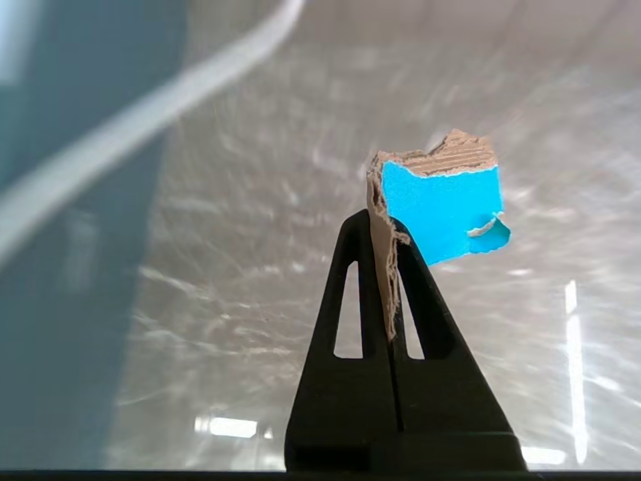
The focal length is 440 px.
(1) depth of the point at (18, 340)
I need it in m. Roughly is fine.
Solution: 0.31 meters.
(2) Give me the range from the camera to the point at (216, 359). I need it in m. Roughly is fine.
Solution: 0.31 meters.
(3) From the camera, how far is the point at (555, 423) in m? Roughly is fine.
Solution: 0.31 meters.
(4) In this picture, how far from the camera is the point at (633, 286) in m? Roughly is fine.
Solution: 0.35 meters.
(5) How far is the point at (603, 383) from where the picture was taken in m? Roughly is fine.
Solution: 0.33 meters.
(6) the depth at the point at (5, 255) in m? Roughly is fine.
Solution: 0.33 meters.
